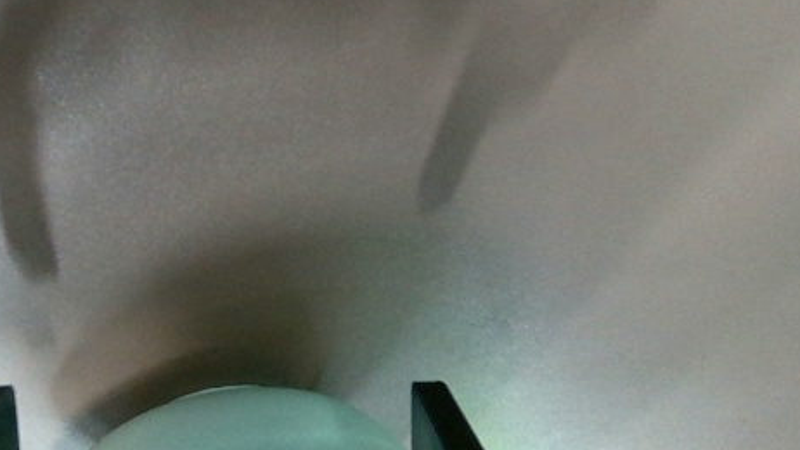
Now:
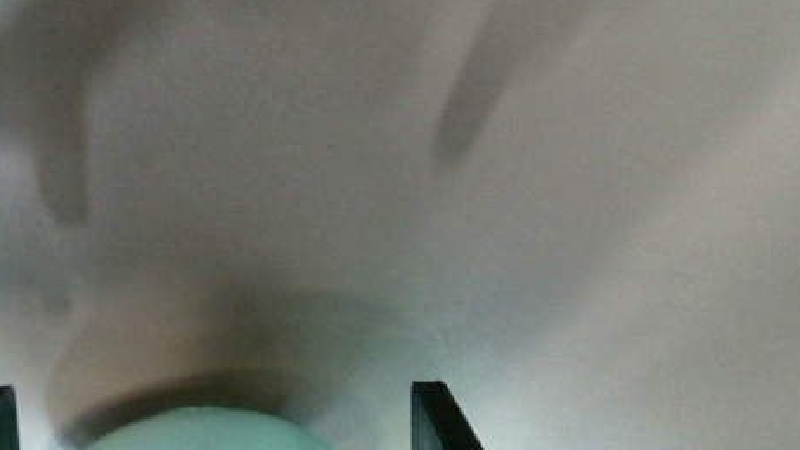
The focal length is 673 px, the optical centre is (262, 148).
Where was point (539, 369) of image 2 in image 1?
[592, 337]
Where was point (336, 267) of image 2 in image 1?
[371, 244]
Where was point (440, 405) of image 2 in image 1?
on the gripper
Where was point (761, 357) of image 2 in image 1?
out of view
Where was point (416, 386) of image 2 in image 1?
on the gripper
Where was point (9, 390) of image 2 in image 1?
on the gripper
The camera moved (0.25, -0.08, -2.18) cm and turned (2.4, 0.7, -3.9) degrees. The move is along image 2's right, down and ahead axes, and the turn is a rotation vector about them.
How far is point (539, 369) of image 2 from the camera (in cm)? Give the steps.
Match in image 1: (592, 337)
Lens distortion: small
Without the rotation = (592, 337) rotated by (-2.4, -0.7, 3.9) degrees = (572, 389)
Parallax in x = 572 - 539 = 33 px
Pixels from centre = 572 - 262 = 310 px
Depth = (focal length * move right - pixels from centre * move ahead) / parallax = (673 * 0.25 - 310 * (-2.18)) / 33 = (168.25 - (-675.8)) / 33 = 844.05 / 33 = 25.6 cm
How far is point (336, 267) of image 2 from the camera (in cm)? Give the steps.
Match in image 1: (371, 244)
Lens distortion: small
Without the rotation = (371, 244) rotated by (-2.4, -0.7, 3.9) degrees = (356, 280)
Parallax in x = 356 - 336 = 20 px
Pixels from centre = 356 - 262 = 94 px
Depth = (focal length * move right - pixels from centre * move ahead) / parallax = (673 * 0.25 - 94 * (-2.18)) / 20 = (168.25 - (-204.92)) / 20 = 373.17 / 20 = 18.7 cm
